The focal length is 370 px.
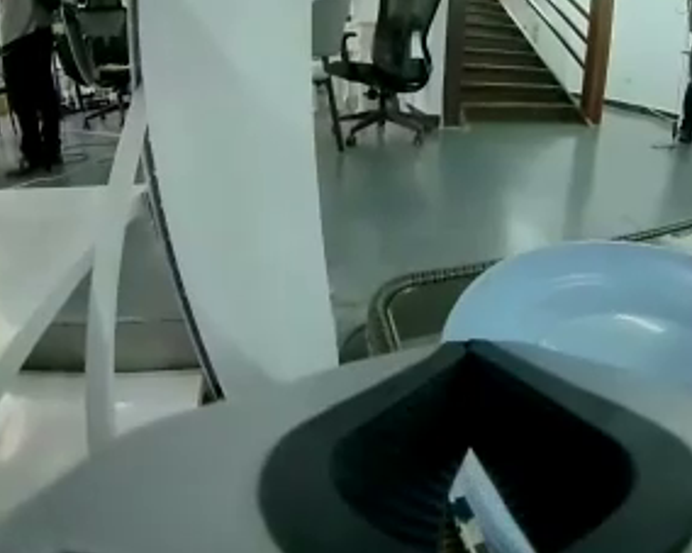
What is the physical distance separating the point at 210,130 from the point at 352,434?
18.65 inches

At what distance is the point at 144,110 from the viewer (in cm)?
46.7

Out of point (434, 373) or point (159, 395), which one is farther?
point (159, 395)

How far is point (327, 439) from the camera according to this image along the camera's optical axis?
7.6 cm

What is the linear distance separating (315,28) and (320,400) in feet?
5.373

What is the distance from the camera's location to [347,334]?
905 millimetres

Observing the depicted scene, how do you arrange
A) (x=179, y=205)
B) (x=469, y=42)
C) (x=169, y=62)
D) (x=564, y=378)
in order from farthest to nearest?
(x=469, y=42), (x=179, y=205), (x=169, y=62), (x=564, y=378)

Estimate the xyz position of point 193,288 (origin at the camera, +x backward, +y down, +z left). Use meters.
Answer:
(-0.585, 0.025, 0.232)

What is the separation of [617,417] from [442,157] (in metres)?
1.920

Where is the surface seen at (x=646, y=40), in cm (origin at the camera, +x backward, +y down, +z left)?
(-236.9, -233.0, -304.2)

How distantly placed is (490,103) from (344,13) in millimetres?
1621

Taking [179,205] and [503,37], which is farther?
[503,37]

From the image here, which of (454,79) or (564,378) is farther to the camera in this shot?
(454,79)

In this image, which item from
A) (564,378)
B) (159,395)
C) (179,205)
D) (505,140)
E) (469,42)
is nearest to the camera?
(564,378)

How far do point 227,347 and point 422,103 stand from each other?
7.494ft

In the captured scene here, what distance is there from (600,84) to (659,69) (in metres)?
1.111

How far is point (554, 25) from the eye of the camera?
2.683 metres

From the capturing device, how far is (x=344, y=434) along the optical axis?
0.252 feet

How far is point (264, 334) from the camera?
2.148 ft

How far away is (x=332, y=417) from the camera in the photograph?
3.26 inches

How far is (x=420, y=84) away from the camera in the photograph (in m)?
1.886

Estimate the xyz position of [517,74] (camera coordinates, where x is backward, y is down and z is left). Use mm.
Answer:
(-2680, -1792, -1495)

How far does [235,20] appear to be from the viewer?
0.389 m
